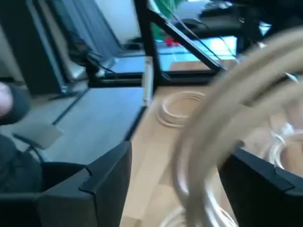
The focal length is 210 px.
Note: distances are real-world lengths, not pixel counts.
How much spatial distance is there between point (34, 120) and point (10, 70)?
118.9 cm

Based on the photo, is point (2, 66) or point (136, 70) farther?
point (2, 66)

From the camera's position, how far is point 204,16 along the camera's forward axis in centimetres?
97.3

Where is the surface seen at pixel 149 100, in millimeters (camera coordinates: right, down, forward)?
(-6, -40, 609)

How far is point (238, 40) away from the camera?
896 mm

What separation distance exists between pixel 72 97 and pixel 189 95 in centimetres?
233.9

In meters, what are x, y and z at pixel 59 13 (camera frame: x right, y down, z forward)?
(-0.269, -0.294, 0.597)

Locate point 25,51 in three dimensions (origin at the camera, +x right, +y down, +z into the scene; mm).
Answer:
(-1521, -752, 2485)

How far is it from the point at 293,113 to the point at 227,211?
29.3 centimetres

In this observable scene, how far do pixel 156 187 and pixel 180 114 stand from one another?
8.44 inches

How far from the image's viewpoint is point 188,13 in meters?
1.034

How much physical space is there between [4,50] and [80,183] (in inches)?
136.30

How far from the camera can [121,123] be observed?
6.368 feet

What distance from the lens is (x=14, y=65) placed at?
291.2 centimetres

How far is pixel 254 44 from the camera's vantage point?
0.852 metres

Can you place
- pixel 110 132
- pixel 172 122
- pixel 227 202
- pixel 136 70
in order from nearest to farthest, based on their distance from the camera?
pixel 227 202, pixel 172 122, pixel 136 70, pixel 110 132

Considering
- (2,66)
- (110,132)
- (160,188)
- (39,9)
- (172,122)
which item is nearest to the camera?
(160,188)

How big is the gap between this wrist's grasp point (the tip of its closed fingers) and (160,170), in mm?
318

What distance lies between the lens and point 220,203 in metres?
0.334

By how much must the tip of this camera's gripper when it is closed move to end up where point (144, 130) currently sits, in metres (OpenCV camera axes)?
(-0.031, 0.025, 0.408)

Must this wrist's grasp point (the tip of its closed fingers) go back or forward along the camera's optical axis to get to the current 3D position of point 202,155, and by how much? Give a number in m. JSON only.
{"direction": "back", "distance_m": 0.025}

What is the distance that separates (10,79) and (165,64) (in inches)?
124.85

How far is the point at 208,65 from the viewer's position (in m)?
0.587

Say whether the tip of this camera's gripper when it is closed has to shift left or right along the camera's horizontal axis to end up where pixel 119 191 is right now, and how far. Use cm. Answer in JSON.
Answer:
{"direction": "left", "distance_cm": 2.6}

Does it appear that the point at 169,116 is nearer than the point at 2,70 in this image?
Yes

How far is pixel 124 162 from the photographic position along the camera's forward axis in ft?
0.285

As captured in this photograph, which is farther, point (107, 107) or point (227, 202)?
point (107, 107)
